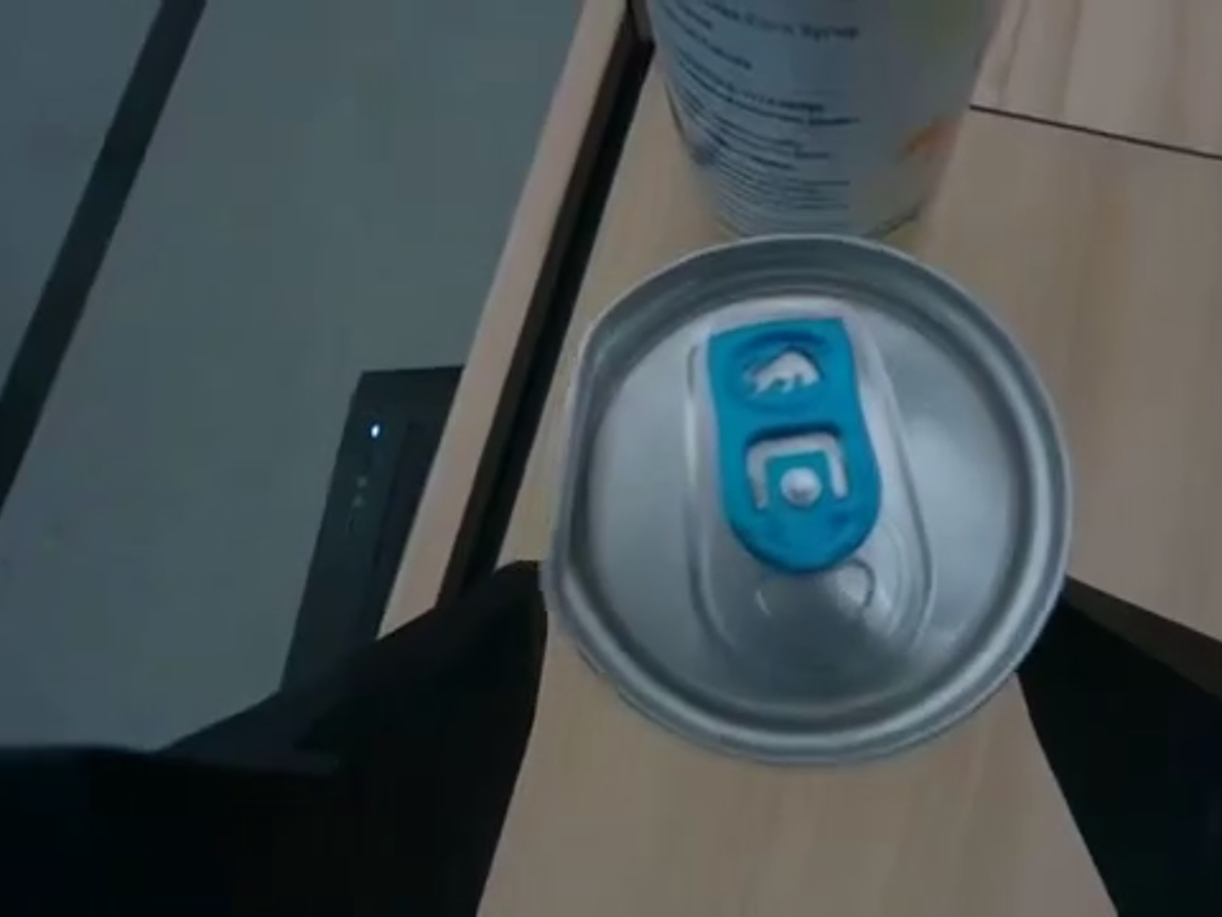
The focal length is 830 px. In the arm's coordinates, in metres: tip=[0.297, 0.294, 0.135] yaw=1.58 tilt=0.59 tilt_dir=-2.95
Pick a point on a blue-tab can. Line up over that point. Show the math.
Blue-tab can: at (803, 490)
Spot straight below the gripper: (801, 609)
Error right in the picture ~ 0.001 m
Error up in the picture ~ 0.009 m
Picture right, in the arm's axes = (cos(yaw), sin(yaw)) = (cos(1.58), sin(1.58)) = (-0.009, 1.000)
Picture up, in the arm's axes = (-sin(yaw), cos(yaw)) = (-1.000, -0.009)
Move = error right * picture right + error up * picture up = 0.001 * (-0.009, 1.000) + 0.009 * (-1.000, -0.009) = (-0.009, 0.001) m
Target = tip + move = (0.297, 0.294) + (-0.009, 0.001) = (0.288, 0.295) m
Length of the move = sqrt((-0.009)**2 + 0.001**2) = 0.009 m
Lined up already (within 0.02 m)? 0.009 < 0.02, so yes
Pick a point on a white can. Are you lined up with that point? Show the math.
White can: at (813, 103)
Spot straight below the gripper: (801, 609)
Error right in the picture ~ 0.004 m
Error up in the picture ~ 0.070 m
Picture right, in the arm's axes = (cos(yaw), sin(yaw)) = (cos(1.58), sin(1.58)) = (-0.009, 1.000)
Picture up, in the arm's axes = (-sin(yaw), cos(yaw)) = (-1.000, -0.009)
Move = error right * picture right + error up * picture up = 0.004 * (-0.009, 1.000) + 0.070 * (-1.000, -0.009) = (-0.070, 0.003) m
Target = tip + move = (0.297, 0.294) + (-0.070, 0.003) = (0.227, 0.297) m
Length of the move = sqrt((-0.070)**2 + 0.003**2) = 0.070 m
Lined up (within 0.02 m)? 0.070 >= 0.02, so no
